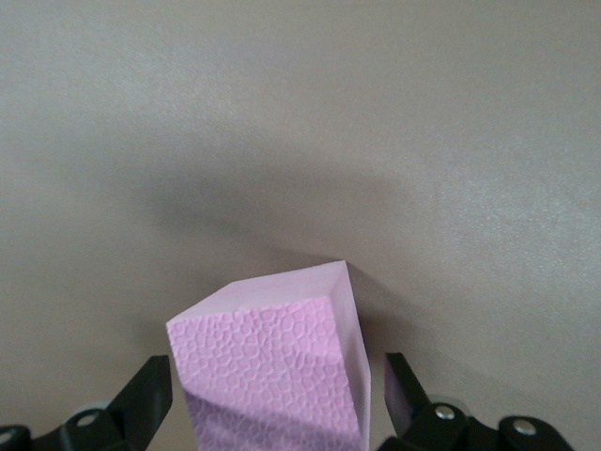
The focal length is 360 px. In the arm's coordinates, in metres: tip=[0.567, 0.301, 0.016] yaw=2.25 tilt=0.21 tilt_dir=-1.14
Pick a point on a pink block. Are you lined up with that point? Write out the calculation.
Pink block: pixel (272, 371)
Going straight down, the gripper lands at: (278, 359)
Error right in the image ~ 0.010 m
Error up in the image ~ 0.015 m (measured parallel to the ground, though from here the point appears below the landing spot)
Image right, in the arm's axes = (cos(yaw), sin(yaw)) = (cos(2.25), sin(2.25)) = (-0.628, 0.778)
Image up, in the arm's axes = (-sin(yaw), cos(yaw)) = (-0.778, -0.628)
Move = error right * image right + error up * image up = 0.010 * (-0.628, 0.778) + 0.015 * (-0.778, -0.628) = (-0.018, -0.002) m
Goal = tip + move = (0.567, 0.301) + (-0.018, -0.002) = (0.549, 0.299) m
Length of the move = sqrt((-0.018)**2 + (-0.002)**2) = 0.018 m
Lined up (within 0.02 m)? 0.018 < 0.02, so yes
